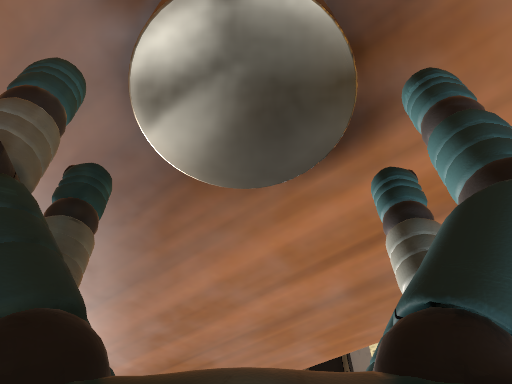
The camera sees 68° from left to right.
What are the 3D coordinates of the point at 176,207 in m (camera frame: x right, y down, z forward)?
(-0.044, 0.009, 0.208)

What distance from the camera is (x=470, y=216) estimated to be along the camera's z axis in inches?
2.49

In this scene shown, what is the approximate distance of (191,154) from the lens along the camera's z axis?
0.159 metres

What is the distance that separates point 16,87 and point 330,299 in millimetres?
231

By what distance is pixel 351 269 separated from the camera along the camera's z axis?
9.72 inches

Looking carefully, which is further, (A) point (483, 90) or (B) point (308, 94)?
(A) point (483, 90)

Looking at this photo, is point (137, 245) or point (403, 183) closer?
point (403, 183)

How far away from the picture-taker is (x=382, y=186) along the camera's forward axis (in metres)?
0.133

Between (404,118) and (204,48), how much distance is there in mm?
98

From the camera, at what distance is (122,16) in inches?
5.68

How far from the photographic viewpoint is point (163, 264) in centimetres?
24.0

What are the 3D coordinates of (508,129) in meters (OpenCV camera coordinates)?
(0.056, -0.014, 0.084)

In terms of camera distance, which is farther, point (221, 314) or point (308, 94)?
point (221, 314)

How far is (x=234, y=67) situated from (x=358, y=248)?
0.145 metres

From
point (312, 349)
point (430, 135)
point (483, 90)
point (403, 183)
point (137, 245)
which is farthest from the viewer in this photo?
point (312, 349)

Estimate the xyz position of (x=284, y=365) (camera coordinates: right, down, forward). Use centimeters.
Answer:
(2.5, 15.2, 33.2)

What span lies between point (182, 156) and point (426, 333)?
129 mm

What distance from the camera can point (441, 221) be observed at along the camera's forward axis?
0.220 metres

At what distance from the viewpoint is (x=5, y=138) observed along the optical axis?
0.077 m

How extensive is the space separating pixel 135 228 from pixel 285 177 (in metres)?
0.100

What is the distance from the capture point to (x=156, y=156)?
0.186 metres

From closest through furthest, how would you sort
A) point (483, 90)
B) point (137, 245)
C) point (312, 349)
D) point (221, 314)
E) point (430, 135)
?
point (430, 135) < point (483, 90) < point (137, 245) < point (221, 314) < point (312, 349)
